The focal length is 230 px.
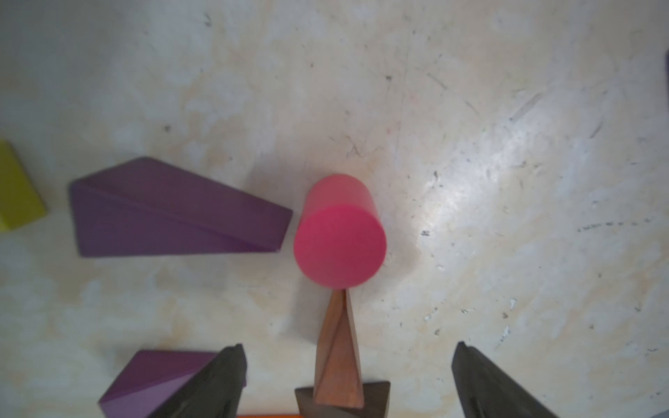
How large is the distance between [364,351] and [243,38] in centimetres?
14.9

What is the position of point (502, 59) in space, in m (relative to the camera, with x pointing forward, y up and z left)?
(0.079, 0.051, -0.054)

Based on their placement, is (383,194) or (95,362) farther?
(95,362)

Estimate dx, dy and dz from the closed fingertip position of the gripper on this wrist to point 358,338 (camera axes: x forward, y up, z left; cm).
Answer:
(3.9, -1.2, -0.9)

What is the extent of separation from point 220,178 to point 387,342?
0.120 m

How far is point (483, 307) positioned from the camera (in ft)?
0.423

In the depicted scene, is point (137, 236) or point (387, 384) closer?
point (137, 236)

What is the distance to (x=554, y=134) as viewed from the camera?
0.297 feet

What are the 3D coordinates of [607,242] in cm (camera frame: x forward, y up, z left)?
(11.4, -0.9, -12.9)

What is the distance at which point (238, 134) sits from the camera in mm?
85

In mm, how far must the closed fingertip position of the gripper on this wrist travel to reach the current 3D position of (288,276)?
41

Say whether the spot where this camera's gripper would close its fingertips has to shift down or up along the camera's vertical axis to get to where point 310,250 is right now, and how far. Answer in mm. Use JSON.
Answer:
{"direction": "up", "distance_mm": 42}

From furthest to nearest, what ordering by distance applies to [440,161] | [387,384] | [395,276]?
[387,384] → [395,276] → [440,161]

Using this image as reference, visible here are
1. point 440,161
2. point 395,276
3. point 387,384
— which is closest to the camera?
point 440,161

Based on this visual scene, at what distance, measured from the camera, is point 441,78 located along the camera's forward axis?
0.264 ft

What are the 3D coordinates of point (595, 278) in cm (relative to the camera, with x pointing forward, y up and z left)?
(12.4, -2.8, -13.4)

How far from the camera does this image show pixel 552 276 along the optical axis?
0.122 metres

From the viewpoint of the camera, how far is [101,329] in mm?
123

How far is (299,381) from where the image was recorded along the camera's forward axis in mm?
149

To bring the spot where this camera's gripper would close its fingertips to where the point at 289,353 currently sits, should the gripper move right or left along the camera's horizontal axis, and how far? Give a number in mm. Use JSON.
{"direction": "left", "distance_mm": 31}

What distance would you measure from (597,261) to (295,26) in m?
0.170

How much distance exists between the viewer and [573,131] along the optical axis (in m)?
0.091

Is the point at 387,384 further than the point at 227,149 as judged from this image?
Yes

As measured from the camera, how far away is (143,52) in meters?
0.073

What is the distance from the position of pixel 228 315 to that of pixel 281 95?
0.341 ft

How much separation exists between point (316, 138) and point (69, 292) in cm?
13.7

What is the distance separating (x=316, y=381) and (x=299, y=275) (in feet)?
0.156
